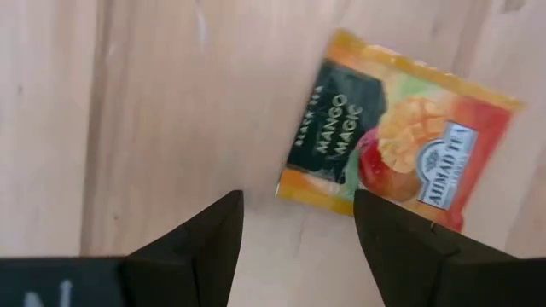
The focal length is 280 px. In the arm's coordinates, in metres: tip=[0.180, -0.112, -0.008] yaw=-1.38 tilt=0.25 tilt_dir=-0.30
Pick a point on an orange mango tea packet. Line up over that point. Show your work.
Orange mango tea packet: at (401, 145)
Spot straight below the gripper: (299, 202)
Error right in the image ≈ 0.040 m
Error up in the image ≈ 0.023 m
Image right, in the arm's axes = (cos(yaw), sin(yaw)) = (cos(-1.38), sin(-1.38)) = (0.190, -0.982)
Image up, in the arm's axes = (-sin(yaw), cos(yaw)) = (0.982, 0.190)
Move = error right · image right + error up · image up = 0.040 · (0.190, -0.982) + 0.023 · (0.982, 0.190) = (0.030, -0.035) m
Goal = tip + move = (0.180, -0.112) + (0.030, -0.035) = (0.210, -0.147) m
Length of the move = √(0.030² + (-0.035)²) = 0.046 m
Lined up before the move (within 0.02 m)? 0.046 ≥ 0.02, so no
